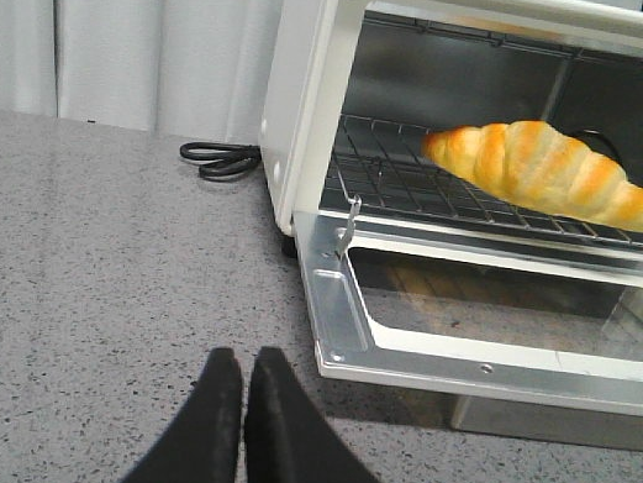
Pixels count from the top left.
required lateral move for the white appliance:
Right.
the white appliance depth value:
44 cm.
the bread ahead of fingertips along the approach axis:
27 cm.
the bread lateral offset from the gripper axis:
18 cm right.
